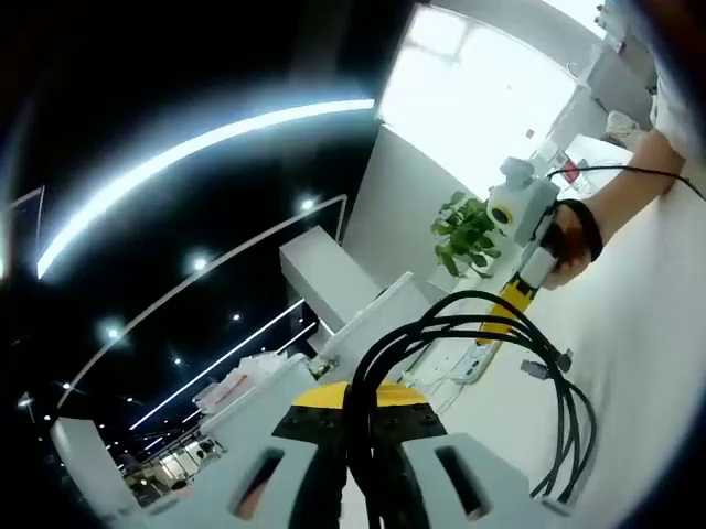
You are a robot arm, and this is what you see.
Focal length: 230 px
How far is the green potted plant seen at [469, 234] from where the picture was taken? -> around 0.76 meters
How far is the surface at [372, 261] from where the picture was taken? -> around 4.58 meters
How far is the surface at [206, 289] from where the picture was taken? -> around 2.98 meters
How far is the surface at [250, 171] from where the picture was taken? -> around 2.20 meters
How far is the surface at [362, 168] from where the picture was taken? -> around 3.43 meters
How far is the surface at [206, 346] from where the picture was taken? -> around 3.82 meters
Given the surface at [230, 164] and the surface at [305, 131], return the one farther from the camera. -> the surface at [305, 131]
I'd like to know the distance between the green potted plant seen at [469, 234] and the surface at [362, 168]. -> around 3.06 meters
